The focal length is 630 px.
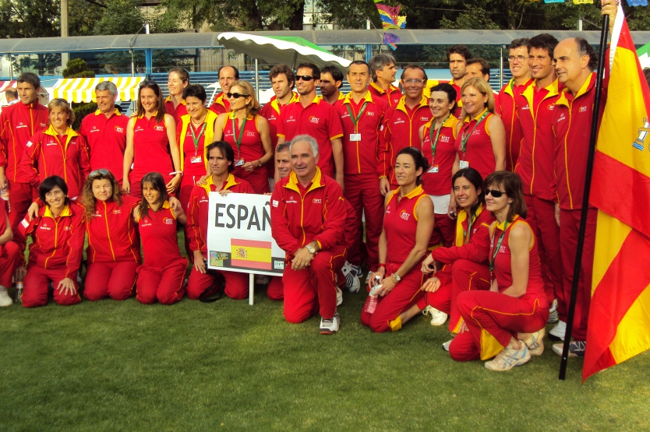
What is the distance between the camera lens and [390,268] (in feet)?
17.7

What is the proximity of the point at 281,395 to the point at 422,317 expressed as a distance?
1.89 m

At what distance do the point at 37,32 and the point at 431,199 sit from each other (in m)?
34.0

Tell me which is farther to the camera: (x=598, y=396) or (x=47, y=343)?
(x=47, y=343)

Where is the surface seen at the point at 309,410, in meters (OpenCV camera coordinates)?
(-0.09, 1.16, 3.77)

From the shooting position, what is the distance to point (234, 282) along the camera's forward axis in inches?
240

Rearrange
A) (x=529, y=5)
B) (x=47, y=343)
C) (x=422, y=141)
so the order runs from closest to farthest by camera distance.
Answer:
(x=47, y=343), (x=422, y=141), (x=529, y=5)

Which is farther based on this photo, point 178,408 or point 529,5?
point 529,5

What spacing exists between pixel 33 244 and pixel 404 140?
3.77 meters

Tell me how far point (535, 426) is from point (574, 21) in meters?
27.2

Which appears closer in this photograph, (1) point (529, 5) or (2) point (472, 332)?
(2) point (472, 332)

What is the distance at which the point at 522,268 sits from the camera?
170 inches

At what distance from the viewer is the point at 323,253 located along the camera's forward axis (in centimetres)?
518

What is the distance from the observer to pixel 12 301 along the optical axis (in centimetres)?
596

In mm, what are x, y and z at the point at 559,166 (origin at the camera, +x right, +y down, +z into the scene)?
(1660, -352, 4460)

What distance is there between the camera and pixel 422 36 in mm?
20418

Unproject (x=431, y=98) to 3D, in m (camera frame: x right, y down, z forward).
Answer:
(0.95, -1.05, 5.61)

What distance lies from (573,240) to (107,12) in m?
31.2

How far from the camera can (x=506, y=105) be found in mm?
5398

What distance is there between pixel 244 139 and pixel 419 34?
614 inches

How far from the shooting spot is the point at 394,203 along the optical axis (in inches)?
214

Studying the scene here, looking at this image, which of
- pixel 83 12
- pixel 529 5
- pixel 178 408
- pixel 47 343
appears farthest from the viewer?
pixel 83 12

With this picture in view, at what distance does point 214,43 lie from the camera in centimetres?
2105
